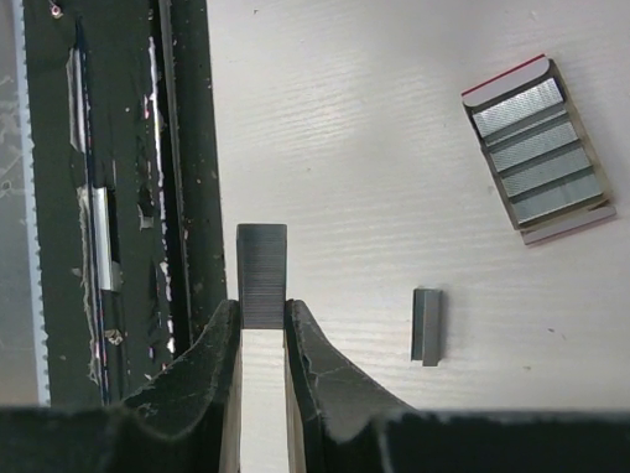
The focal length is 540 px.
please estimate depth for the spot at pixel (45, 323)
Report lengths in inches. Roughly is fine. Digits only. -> 15
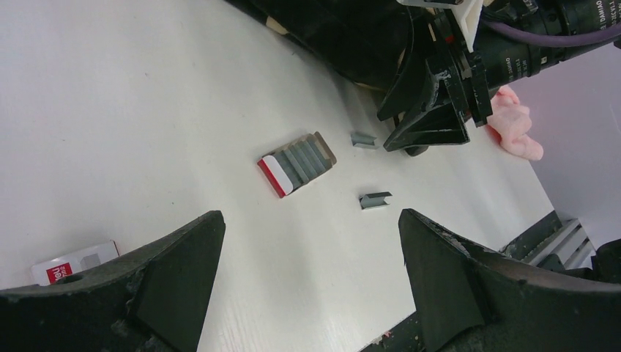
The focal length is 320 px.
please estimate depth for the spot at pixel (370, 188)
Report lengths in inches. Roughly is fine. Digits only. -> 14
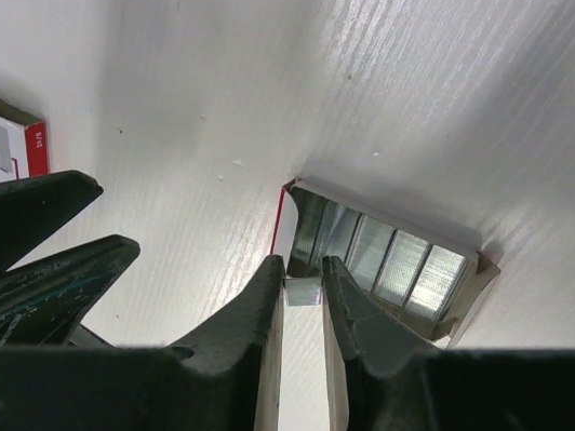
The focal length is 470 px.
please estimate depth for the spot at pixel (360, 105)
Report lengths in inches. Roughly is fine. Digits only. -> 6
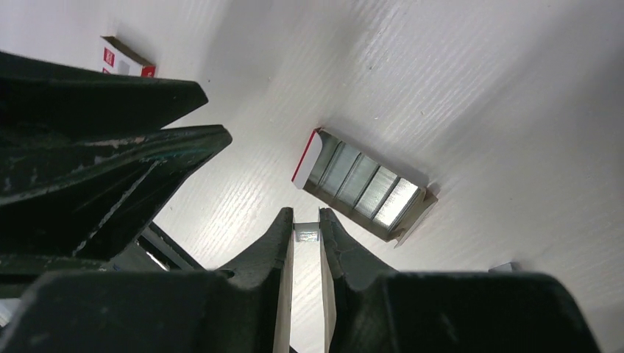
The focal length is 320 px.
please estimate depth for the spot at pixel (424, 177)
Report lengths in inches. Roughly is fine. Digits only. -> 7
